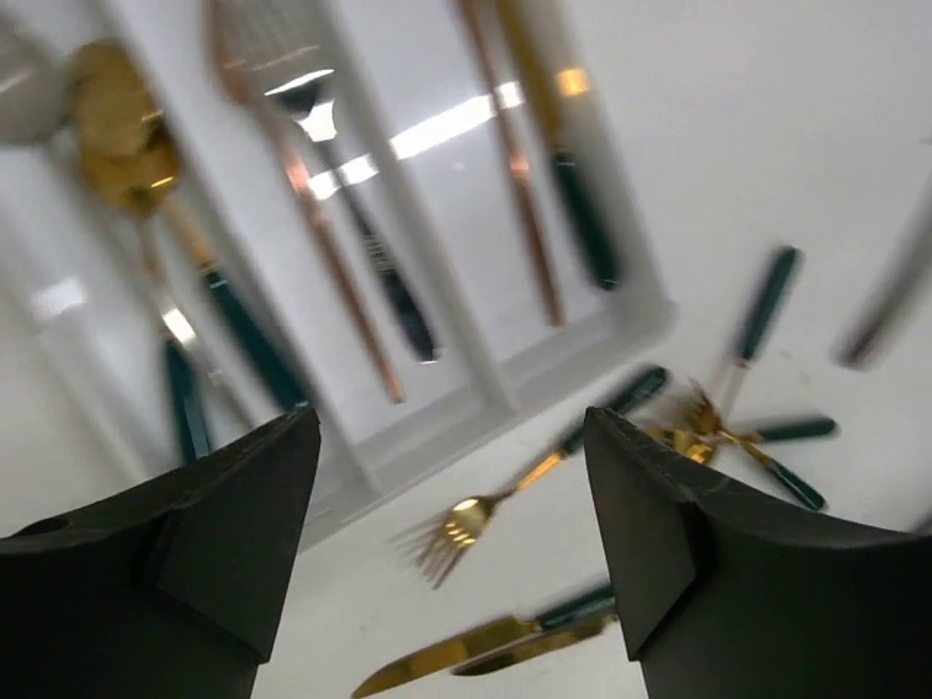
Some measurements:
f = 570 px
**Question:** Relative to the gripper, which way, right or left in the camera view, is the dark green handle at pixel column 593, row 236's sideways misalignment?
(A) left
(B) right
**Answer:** B

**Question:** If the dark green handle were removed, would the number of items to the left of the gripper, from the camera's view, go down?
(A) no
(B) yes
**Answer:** A

